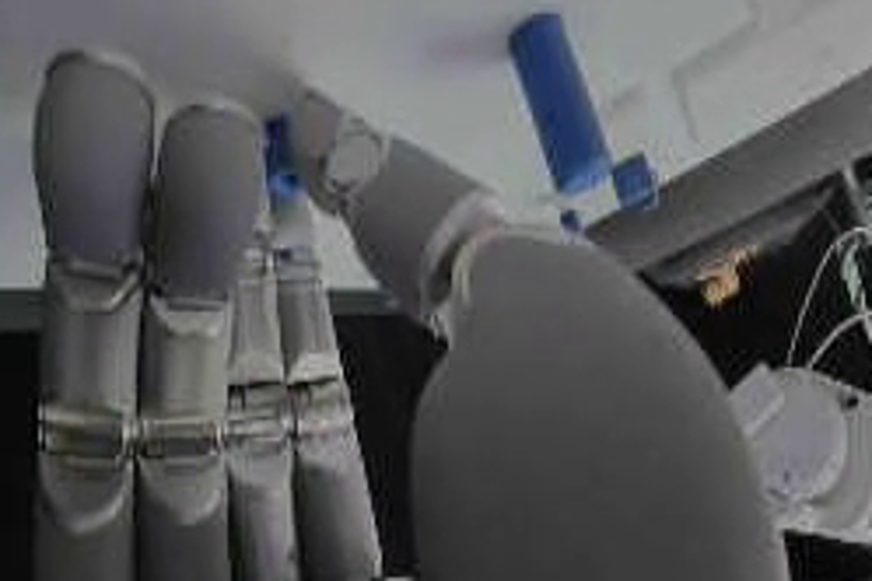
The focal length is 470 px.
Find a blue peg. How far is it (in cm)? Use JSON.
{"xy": [565, 103], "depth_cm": 11.3}
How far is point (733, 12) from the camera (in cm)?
13.8
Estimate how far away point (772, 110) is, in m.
0.222
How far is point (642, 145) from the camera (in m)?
0.229
